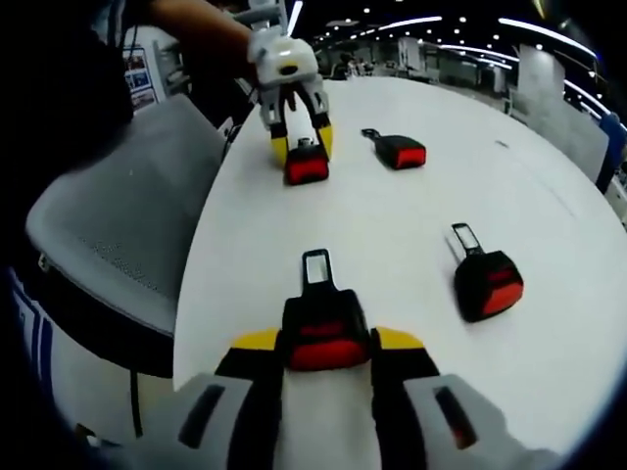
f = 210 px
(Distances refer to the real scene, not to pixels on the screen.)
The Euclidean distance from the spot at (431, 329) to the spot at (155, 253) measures 272 millimetres.
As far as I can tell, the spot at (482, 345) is 101 millimetres from the camera.
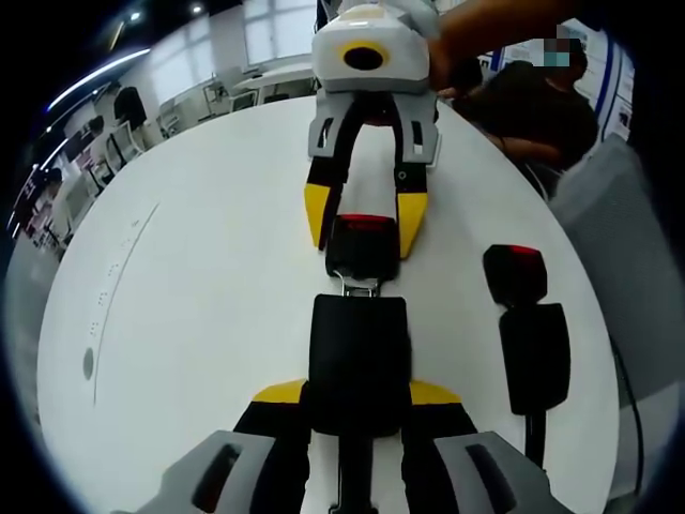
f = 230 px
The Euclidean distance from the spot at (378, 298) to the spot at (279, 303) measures 75 millimetres.
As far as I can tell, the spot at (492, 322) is 139 millimetres from the camera.
